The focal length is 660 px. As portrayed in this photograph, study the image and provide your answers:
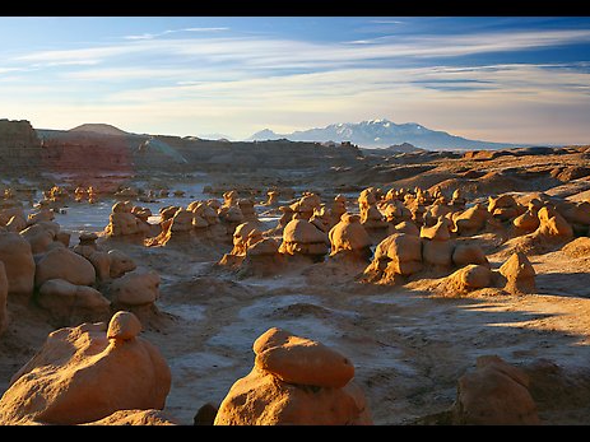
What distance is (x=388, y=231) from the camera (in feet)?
55.4

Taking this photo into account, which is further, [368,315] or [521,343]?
[368,315]

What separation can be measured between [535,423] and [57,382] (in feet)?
11.4

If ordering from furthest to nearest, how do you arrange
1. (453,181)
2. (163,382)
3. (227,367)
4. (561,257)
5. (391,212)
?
(453,181), (391,212), (561,257), (227,367), (163,382)

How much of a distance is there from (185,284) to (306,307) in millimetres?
2846

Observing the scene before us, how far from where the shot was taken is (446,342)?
842cm

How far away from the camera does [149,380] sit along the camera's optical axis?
17.0ft

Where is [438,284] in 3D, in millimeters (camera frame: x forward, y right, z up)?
(11423, 2419, -1078)

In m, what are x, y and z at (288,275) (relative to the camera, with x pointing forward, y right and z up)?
(13.61, -0.14, -1.12)

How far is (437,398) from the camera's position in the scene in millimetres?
6271

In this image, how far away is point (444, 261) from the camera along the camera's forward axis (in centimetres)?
1212

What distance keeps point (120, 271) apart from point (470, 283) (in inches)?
220

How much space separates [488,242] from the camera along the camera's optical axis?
1612 centimetres

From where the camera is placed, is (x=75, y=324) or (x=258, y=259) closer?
(x=75, y=324)

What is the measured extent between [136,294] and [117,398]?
4.31 meters

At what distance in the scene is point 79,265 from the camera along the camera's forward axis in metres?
9.03

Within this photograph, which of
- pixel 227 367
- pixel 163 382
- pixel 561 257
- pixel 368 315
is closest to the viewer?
pixel 163 382

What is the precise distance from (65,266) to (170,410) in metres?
3.79

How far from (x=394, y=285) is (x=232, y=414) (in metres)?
8.34

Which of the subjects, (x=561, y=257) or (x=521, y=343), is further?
(x=561, y=257)

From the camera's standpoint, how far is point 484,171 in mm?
39643

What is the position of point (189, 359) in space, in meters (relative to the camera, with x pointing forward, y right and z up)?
(7.68, -1.24, -1.62)

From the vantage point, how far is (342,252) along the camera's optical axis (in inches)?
544
